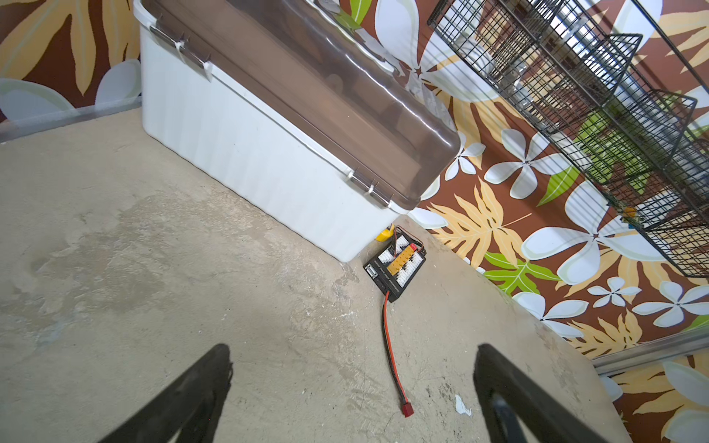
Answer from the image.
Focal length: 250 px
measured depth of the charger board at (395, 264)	400 millimetres.
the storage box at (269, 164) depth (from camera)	284 millimetres.
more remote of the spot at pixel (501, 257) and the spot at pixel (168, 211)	The spot at pixel (501, 257).
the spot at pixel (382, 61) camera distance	264 millimetres.
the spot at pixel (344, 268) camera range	363 millimetres.
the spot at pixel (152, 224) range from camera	251 millimetres.
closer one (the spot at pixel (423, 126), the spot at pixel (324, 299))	The spot at pixel (423, 126).
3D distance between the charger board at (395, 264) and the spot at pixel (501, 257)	376 millimetres.
